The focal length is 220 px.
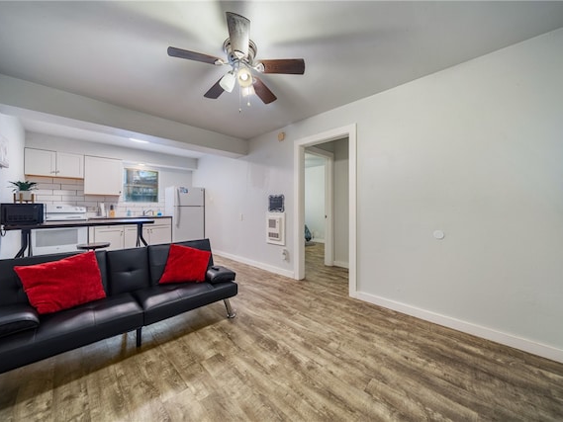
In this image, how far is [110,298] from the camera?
1921mm

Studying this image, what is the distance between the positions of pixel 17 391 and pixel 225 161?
440 cm

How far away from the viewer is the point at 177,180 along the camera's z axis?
6.37 m

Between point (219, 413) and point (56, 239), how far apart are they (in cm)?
440

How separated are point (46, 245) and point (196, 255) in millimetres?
3301

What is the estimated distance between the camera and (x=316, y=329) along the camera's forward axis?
2.12 metres

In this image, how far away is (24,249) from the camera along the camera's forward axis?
2704 mm

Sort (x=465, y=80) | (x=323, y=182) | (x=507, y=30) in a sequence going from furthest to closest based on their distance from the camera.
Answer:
(x=323, y=182), (x=465, y=80), (x=507, y=30)

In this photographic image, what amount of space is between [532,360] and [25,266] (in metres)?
4.00

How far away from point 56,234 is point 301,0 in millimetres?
4980

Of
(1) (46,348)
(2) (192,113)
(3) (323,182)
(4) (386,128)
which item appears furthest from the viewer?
(3) (323,182)

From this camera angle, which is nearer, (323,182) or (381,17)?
(381,17)

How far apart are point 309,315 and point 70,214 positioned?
5130mm

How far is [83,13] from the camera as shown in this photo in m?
1.56

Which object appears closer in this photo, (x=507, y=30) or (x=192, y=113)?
(x=507, y=30)

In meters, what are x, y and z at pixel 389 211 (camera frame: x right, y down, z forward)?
(1.27, 0.00, 2.52)

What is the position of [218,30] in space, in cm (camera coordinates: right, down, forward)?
(-48, -140, 170)

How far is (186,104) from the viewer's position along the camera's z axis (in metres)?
2.91

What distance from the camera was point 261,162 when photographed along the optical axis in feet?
13.7

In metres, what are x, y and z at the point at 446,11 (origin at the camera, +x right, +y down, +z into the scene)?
(1.15, -1.39, 1.49)

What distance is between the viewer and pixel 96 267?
6.44ft

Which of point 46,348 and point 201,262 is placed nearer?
point 46,348

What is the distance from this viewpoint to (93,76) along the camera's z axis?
7.55ft
